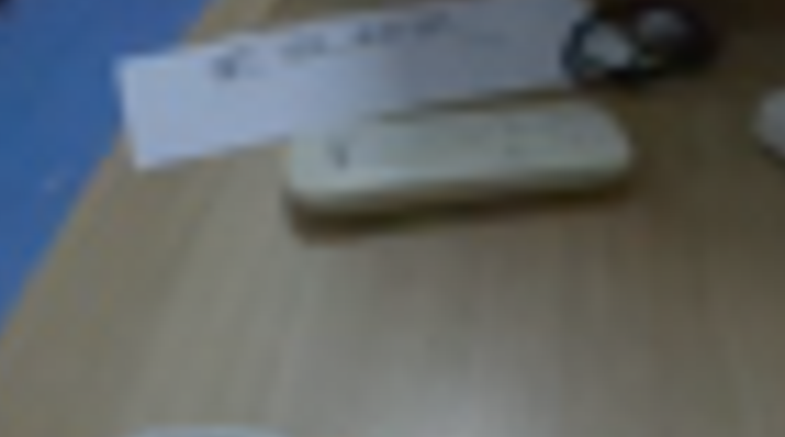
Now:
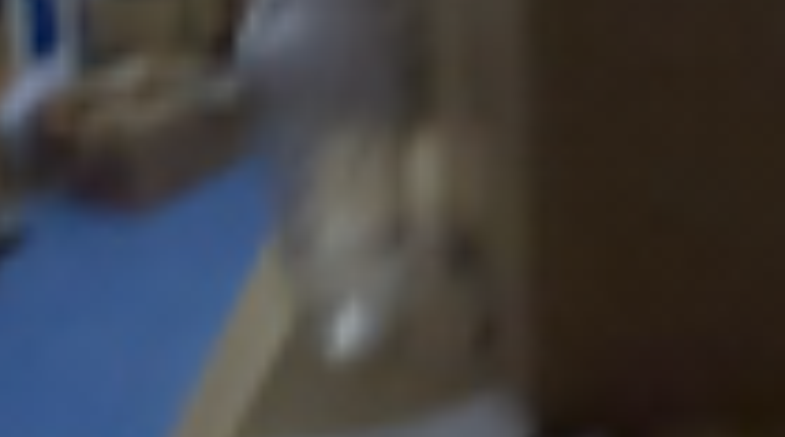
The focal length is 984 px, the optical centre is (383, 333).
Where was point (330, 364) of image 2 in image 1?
out of view
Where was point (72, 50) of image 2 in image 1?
out of view
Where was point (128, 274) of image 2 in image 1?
out of view
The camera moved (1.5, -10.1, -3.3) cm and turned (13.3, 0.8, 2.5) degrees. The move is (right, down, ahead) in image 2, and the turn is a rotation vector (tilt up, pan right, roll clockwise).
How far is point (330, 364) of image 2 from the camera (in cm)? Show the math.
In image 1: out of view, so can't triangulate
Depth ≈ 56.9 cm
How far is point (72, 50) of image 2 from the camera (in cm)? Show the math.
In image 1: out of view, so can't triangulate
Depth ≈ 304.0 cm
